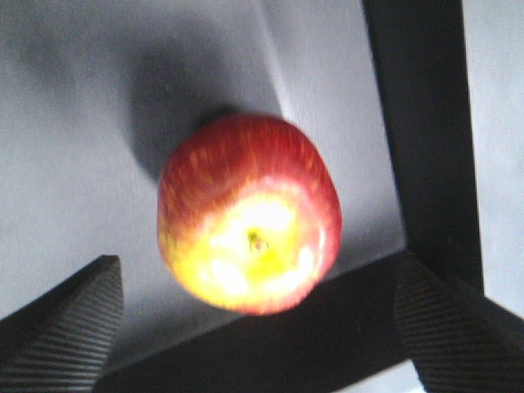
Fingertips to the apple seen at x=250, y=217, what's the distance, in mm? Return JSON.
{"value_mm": 22}
